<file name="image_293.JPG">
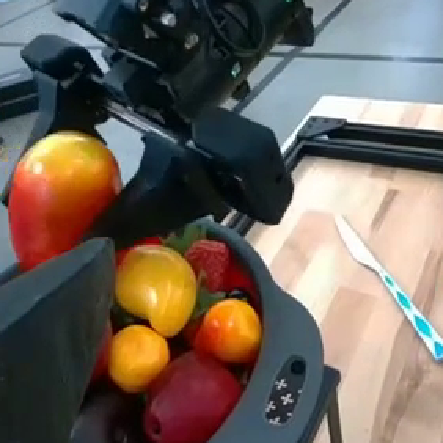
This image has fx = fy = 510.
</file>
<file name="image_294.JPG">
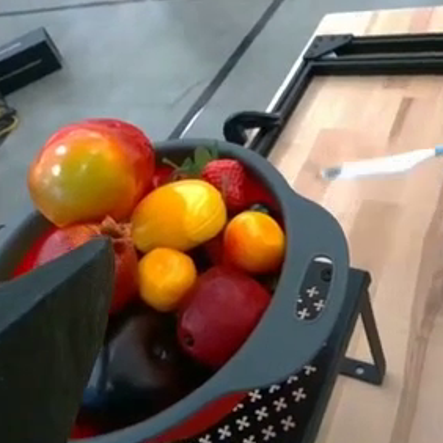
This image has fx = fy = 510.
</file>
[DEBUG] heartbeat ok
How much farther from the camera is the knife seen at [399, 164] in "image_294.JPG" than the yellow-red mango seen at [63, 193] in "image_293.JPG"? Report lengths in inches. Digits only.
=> 12.7
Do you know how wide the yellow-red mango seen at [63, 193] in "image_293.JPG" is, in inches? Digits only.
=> 1.9
